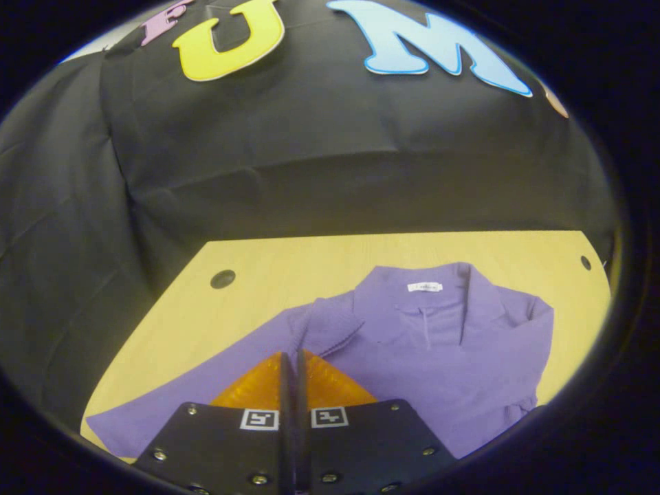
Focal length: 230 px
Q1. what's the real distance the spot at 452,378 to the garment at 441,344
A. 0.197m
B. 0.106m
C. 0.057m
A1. C. 0.057m

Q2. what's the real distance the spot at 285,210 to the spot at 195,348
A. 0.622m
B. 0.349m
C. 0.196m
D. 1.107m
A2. B. 0.349m

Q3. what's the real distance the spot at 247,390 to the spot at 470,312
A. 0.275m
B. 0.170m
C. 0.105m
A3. A. 0.275m

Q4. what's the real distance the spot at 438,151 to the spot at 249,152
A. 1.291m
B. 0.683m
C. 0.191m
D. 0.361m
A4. D. 0.361m

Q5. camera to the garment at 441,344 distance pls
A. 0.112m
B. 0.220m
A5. B. 0.220m

